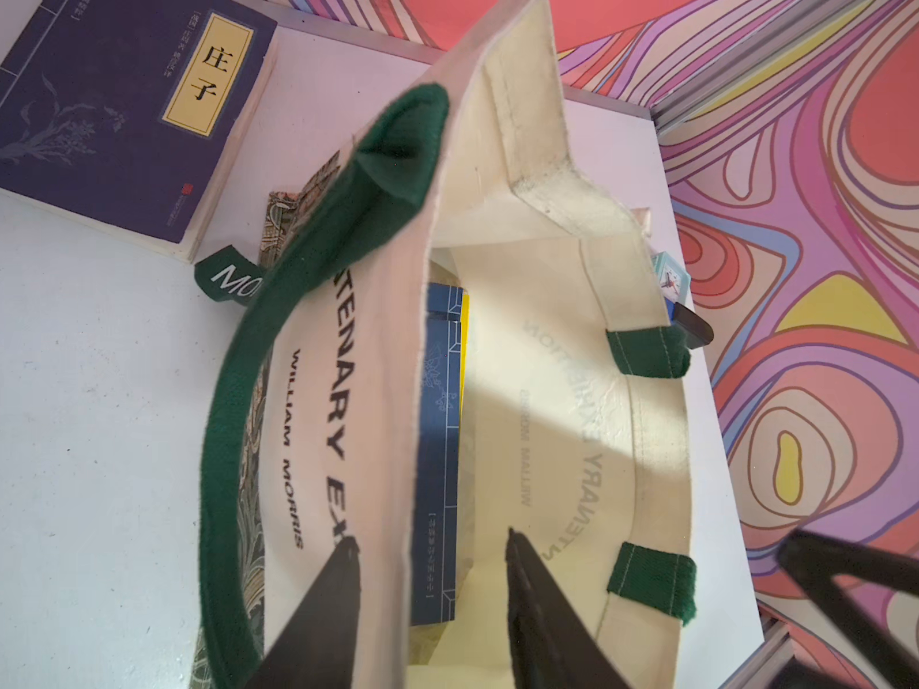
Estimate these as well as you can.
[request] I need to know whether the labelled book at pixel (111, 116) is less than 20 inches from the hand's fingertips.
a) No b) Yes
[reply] b
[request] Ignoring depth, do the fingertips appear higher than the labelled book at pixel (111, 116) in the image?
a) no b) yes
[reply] a
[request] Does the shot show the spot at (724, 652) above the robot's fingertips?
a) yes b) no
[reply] b
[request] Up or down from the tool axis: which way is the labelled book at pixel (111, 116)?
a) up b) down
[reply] a
